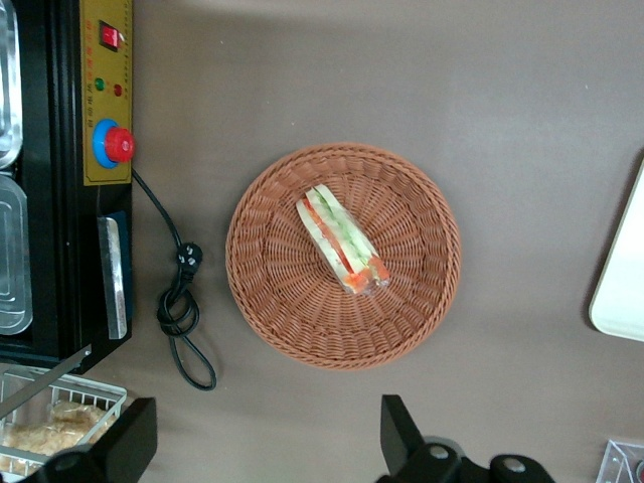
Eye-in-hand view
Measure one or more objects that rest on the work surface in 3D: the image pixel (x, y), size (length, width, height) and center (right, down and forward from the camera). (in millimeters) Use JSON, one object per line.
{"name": "black power cord", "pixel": [189, 256], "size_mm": [310, 80, 33], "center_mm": [-201, 58, 550]}

